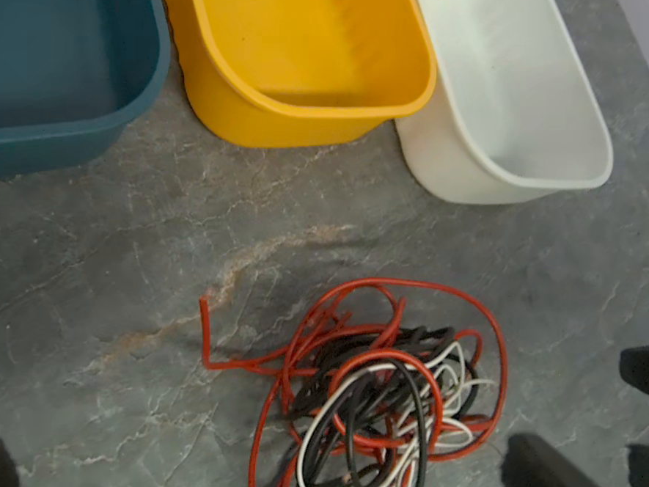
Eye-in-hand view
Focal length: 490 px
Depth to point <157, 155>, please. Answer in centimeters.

It's roughly 27.5 centimeters from the lens.

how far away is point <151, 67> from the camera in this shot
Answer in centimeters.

About 22.3 centimeters from the camera.

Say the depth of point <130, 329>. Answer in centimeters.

Point <130, 329> sits about 24.3 centimeters away.

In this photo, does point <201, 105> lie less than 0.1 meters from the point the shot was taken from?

nope

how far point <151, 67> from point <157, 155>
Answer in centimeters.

6.2 centimeters

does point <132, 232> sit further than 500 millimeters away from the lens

nope

